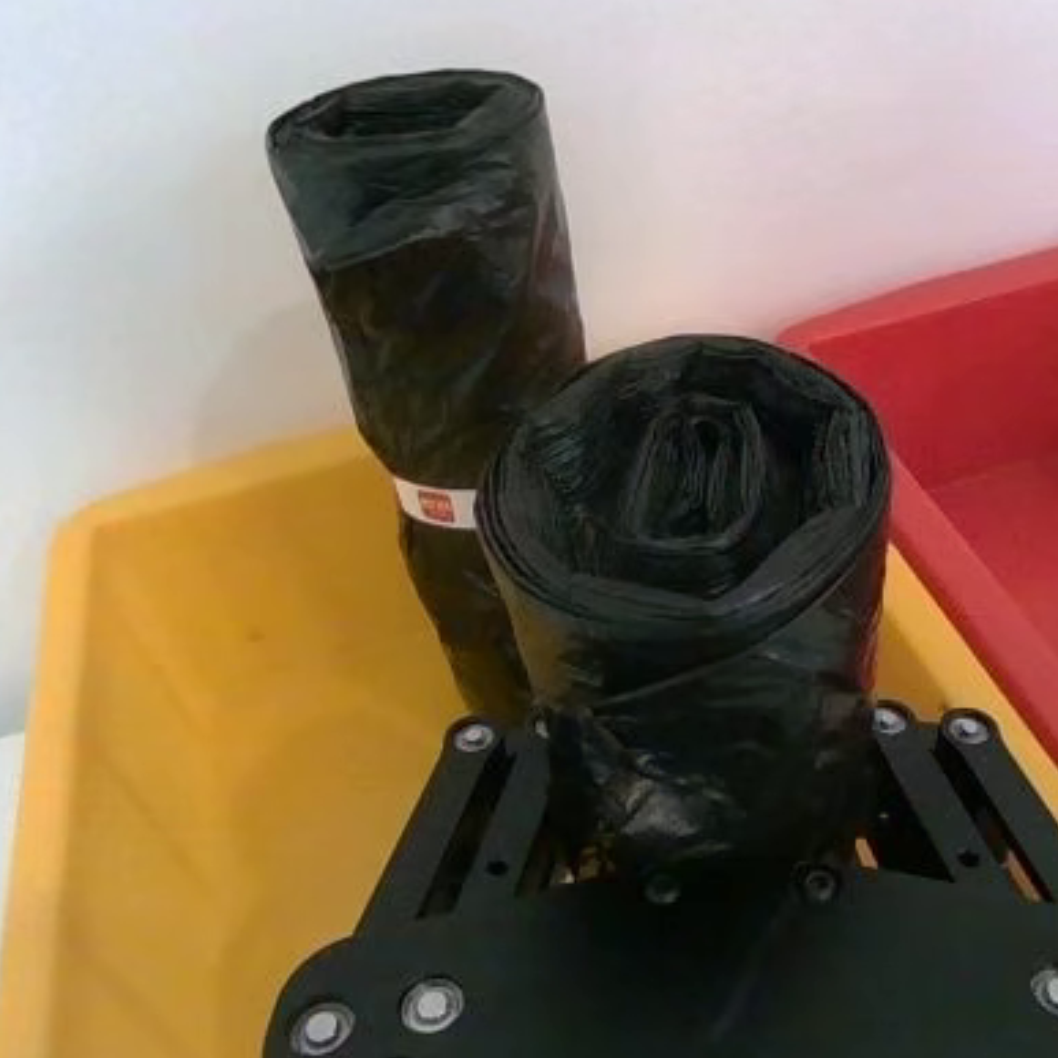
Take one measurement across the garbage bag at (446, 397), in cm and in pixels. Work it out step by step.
Actual size ~ 4.6 cm
Edge pixels: (359, 427), (584, 351)
Apparent size = sqrt((584 - 359)**2 + (427 - 351)**2) = 237 px
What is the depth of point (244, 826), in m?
0.269
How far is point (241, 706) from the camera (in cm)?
29.6
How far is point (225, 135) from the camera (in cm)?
22.8
